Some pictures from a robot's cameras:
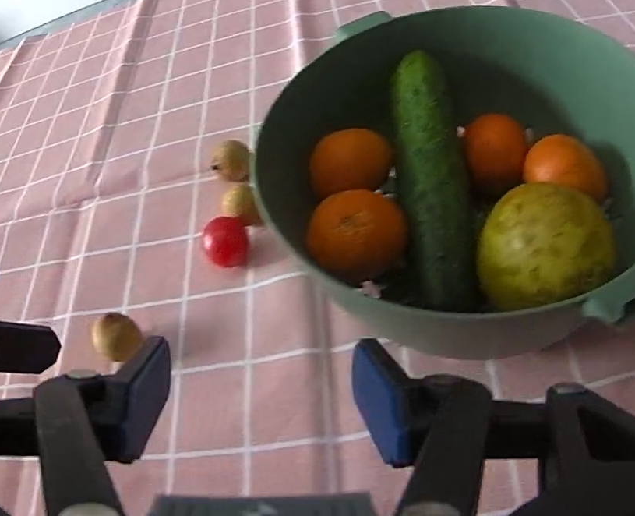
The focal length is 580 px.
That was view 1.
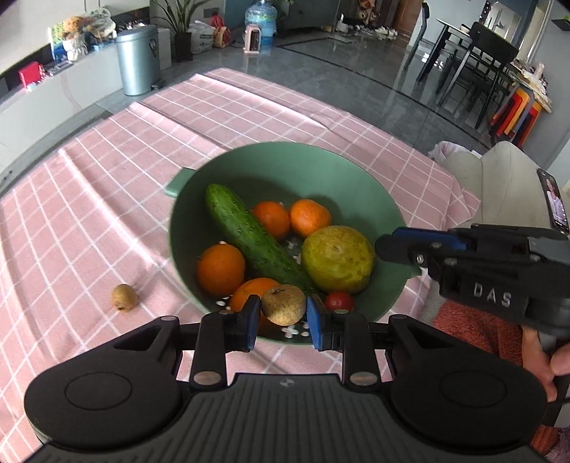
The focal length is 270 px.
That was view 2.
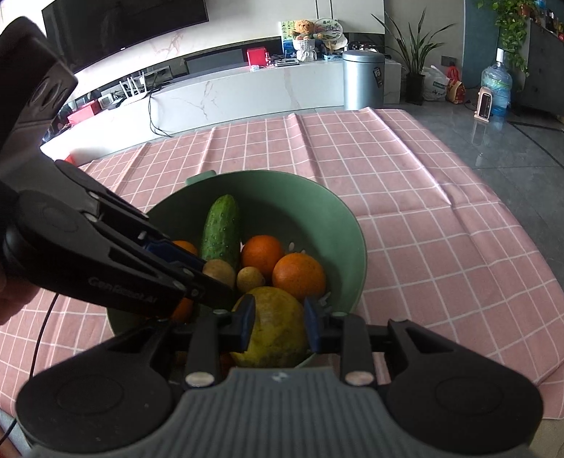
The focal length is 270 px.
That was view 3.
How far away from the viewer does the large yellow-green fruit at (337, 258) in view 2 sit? Around 218mm.
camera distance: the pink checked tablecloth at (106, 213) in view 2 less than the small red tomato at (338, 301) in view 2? No.
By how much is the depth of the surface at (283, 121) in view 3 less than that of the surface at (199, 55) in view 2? 1110mm.
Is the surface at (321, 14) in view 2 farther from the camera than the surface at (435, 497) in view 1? Yes.
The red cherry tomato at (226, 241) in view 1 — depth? Around 319mm.
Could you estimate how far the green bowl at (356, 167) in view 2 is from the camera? Around 254mm.
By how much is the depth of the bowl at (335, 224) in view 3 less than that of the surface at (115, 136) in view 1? 220mm.
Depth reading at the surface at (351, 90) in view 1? Around 309mm.
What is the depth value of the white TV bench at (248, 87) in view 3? Around 1509mm.
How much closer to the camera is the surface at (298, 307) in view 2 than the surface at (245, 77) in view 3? 1317mm.
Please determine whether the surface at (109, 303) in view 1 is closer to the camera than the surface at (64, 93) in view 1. Yes.
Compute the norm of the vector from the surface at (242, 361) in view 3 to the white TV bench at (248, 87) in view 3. Around 1665mm.
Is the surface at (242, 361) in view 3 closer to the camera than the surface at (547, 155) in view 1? Yes.
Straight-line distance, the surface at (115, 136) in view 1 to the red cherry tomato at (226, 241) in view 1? Around 186mm.
